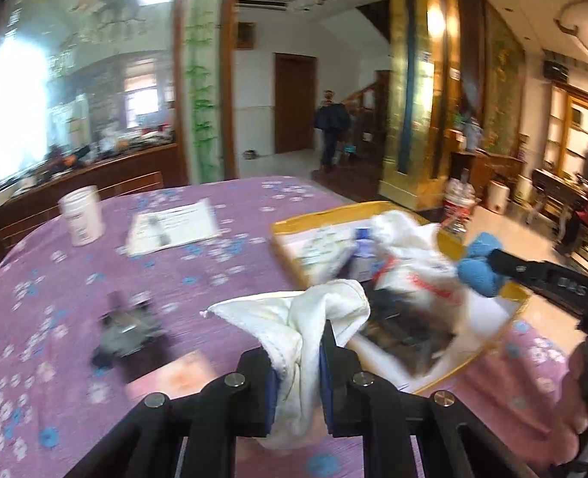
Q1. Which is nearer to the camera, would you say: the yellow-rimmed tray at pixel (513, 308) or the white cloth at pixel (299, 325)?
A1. The white cloth is closer to the camera.

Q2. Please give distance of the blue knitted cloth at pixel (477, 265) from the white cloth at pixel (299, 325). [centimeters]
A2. About 17.9 centimeters, straight-line.

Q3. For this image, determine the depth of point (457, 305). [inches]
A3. Close to 9.2 inches.

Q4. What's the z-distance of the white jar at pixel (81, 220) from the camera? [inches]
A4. 16.3 inches.

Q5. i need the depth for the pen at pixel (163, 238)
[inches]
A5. It's 17.5 inches away.

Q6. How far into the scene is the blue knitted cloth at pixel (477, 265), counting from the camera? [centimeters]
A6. 18.9 centimeters, roughly.

